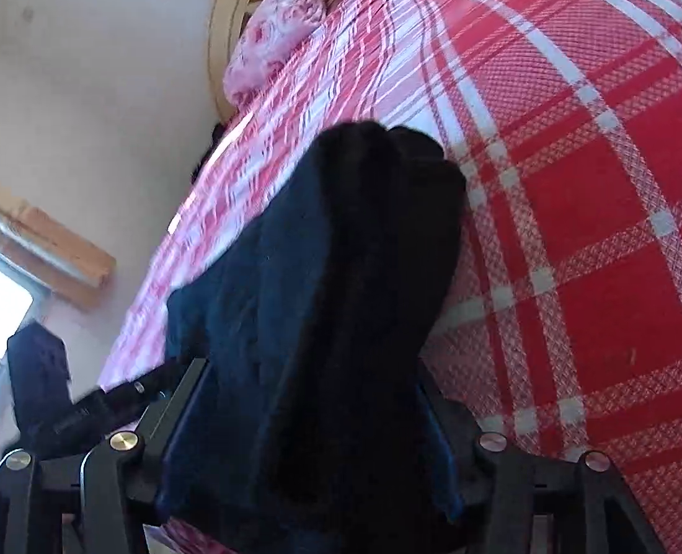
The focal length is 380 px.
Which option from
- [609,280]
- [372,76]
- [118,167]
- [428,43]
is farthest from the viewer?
[118,167]

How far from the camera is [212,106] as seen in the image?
197.7cm

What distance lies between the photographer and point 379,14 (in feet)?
1.813

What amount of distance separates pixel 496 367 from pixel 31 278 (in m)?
1.960

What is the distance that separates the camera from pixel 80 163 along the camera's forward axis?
172.7 cm

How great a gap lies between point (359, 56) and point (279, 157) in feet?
0.596

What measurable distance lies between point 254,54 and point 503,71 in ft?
4.628

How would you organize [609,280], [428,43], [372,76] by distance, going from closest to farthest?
[609,280]
[428,43]
[372,76]

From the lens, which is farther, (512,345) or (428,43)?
(428,43)

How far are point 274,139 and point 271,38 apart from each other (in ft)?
3.018

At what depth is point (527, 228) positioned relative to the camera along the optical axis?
0.362 feet

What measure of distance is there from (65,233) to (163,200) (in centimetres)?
66.7

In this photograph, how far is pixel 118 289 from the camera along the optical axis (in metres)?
1.668

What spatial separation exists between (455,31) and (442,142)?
106mm

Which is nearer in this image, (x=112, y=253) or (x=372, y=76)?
(x=372, y=76)

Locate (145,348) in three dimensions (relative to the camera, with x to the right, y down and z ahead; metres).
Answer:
(-0.293, 0.111, 0.515)

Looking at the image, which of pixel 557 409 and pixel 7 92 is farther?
pixel 7 92

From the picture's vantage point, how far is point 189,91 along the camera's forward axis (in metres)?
1.903

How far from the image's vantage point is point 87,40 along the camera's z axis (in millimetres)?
1579

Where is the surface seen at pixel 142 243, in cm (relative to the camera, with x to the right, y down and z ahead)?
(-105.7, -17.4, 184.4)

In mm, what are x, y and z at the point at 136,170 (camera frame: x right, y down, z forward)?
(-1209, -634, 1976)

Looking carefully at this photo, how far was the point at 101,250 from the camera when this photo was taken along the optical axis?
161.7 centimetres

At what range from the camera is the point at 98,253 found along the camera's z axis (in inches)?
61.91
